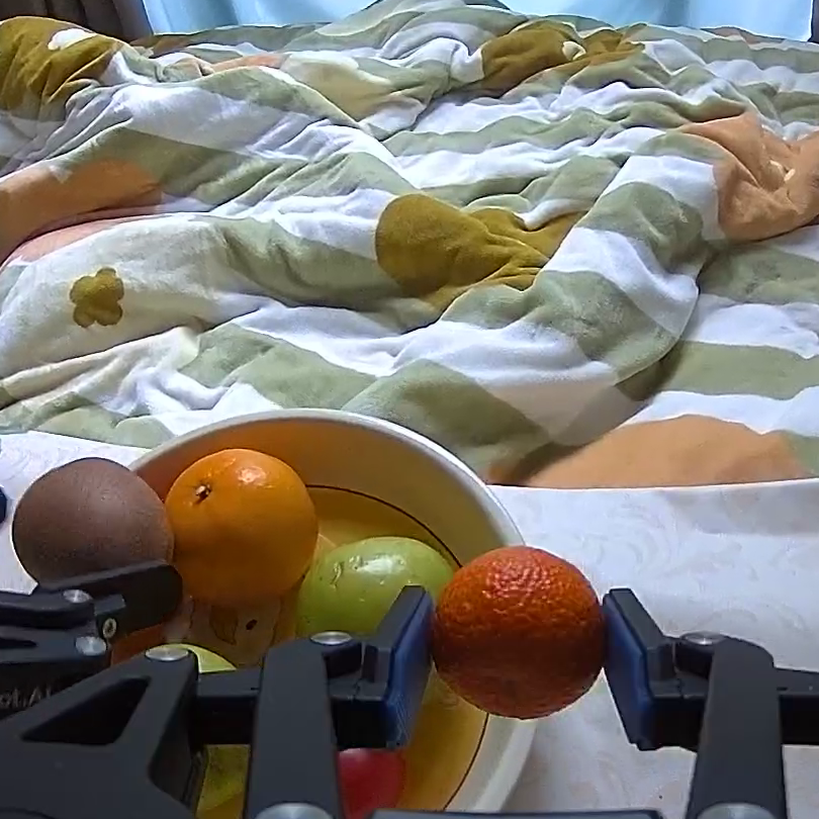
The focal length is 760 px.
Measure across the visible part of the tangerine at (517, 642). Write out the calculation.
Physical span ≈ 3.0 cm
Edge pixels: (509, 716), (528, 547)
Span in pixels = √((528 − 509)² + (716 − 547)²) = 170 px
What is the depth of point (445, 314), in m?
0.577
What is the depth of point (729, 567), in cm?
26.6
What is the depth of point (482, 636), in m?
0.122
